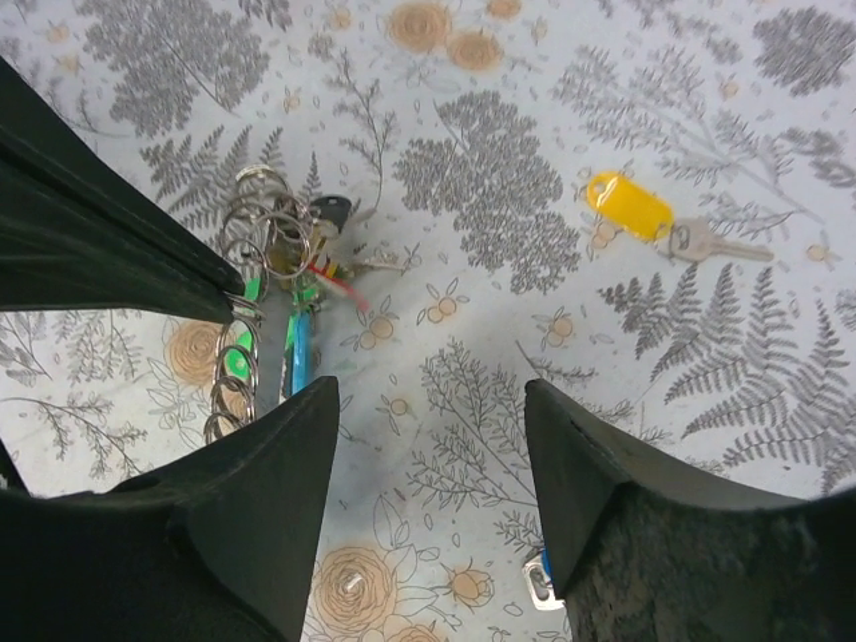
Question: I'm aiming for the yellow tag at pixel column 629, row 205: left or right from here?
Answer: right

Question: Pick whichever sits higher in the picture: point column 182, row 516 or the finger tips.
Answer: the finger tips

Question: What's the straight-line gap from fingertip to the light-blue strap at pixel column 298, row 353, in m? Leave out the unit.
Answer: 0.135

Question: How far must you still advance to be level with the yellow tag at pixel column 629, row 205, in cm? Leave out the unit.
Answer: 14.4

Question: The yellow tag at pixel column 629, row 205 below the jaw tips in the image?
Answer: no

